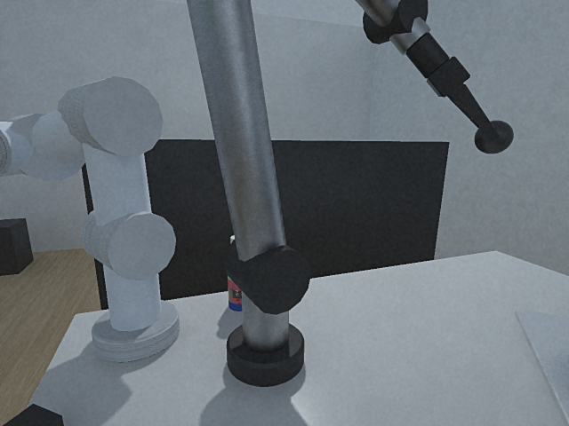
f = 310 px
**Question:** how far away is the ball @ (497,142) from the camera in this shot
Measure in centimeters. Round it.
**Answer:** 61

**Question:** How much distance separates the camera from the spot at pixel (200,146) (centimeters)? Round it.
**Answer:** 79

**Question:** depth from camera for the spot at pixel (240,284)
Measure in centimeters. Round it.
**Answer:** 39

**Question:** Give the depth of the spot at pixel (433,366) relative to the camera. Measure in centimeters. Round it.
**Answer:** 44

